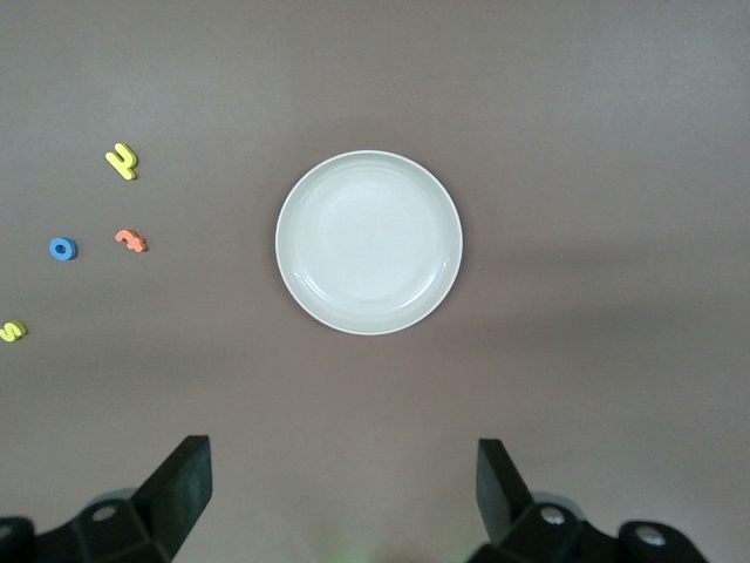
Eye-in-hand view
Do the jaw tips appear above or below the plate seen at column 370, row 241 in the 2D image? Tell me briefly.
In the 2D image, the jaw tips are below the plate seen at column 370, row 241.
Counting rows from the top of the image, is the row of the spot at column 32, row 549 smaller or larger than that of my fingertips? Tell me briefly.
The row number is larger for the spot at column 32, row 549.
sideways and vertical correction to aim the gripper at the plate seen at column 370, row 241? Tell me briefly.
Go 0.006m right and 0.067m up.
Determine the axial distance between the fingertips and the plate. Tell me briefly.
About 0.346m along the axis.
